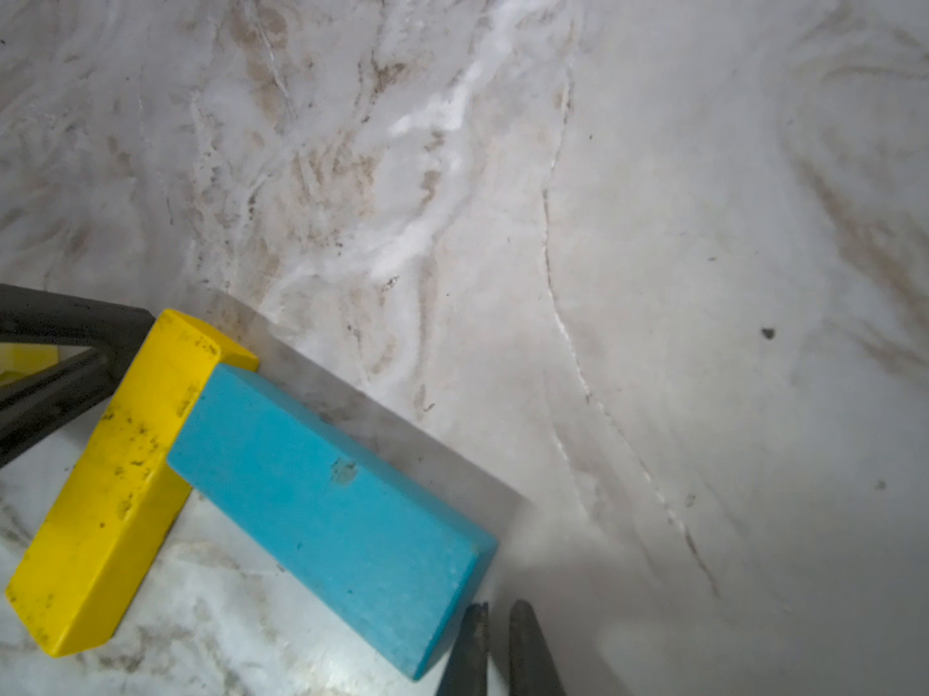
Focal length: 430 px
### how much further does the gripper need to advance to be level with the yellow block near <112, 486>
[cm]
approximately 3.2 cm

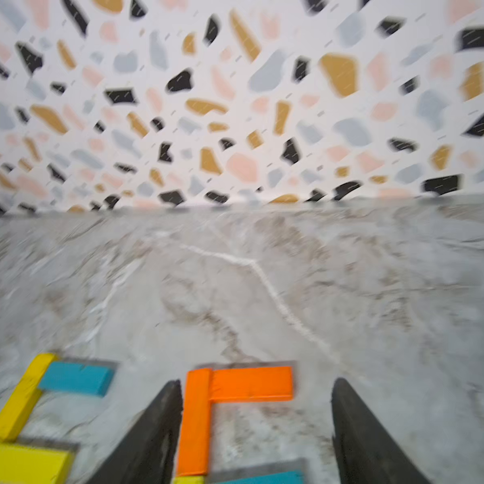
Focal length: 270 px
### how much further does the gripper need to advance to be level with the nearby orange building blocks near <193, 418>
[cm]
approximately 11.0 cm

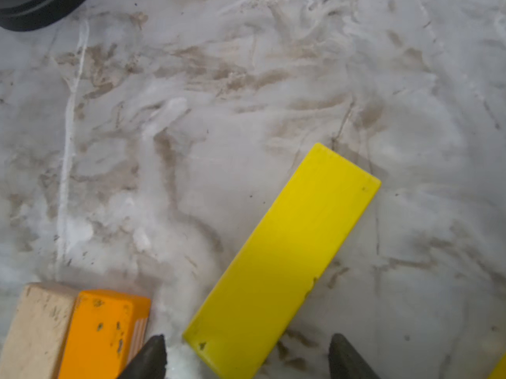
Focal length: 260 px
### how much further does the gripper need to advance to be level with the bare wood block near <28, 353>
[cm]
approximately 1.0 cm

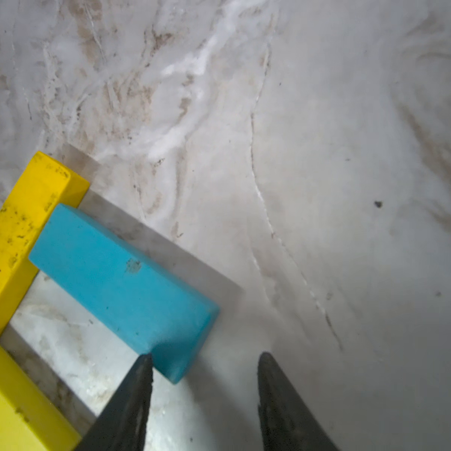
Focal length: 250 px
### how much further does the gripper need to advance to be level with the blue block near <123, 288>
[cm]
approximately 1.9 cm

